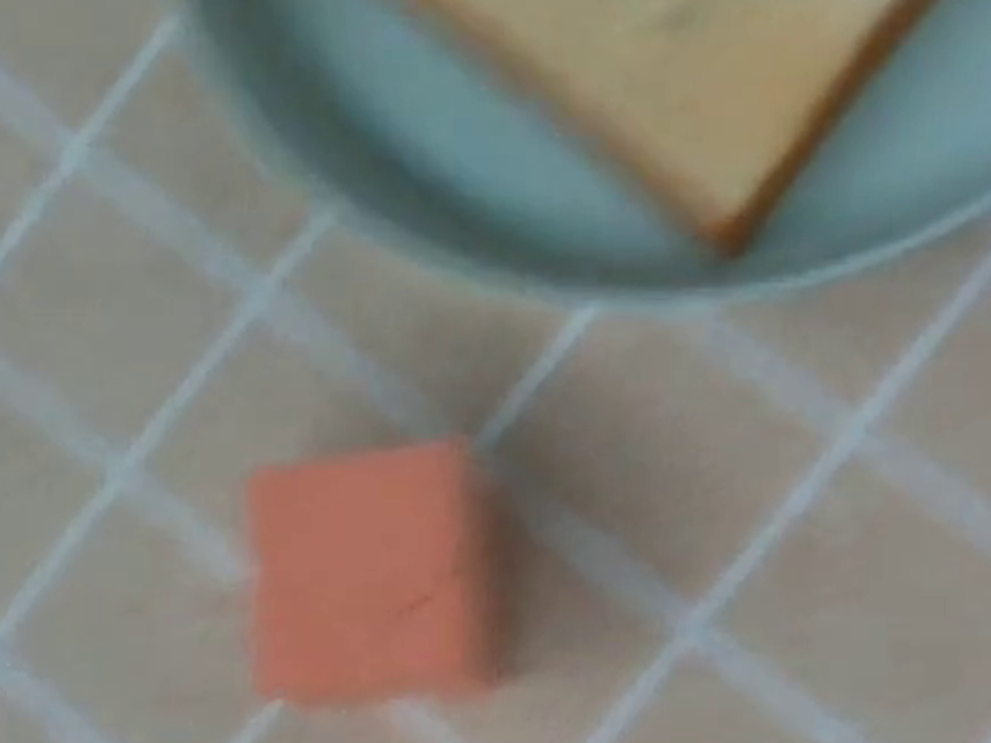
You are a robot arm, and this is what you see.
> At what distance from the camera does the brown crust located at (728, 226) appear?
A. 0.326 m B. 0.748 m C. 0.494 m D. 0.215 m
A. 0.326 m
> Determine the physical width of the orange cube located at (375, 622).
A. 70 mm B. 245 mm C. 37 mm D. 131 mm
C. 37 mm
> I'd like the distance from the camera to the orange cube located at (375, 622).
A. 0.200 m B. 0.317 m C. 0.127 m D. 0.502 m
B. 0.317 m
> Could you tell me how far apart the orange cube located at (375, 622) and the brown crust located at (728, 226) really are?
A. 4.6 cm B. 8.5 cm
B. 8.5 cm
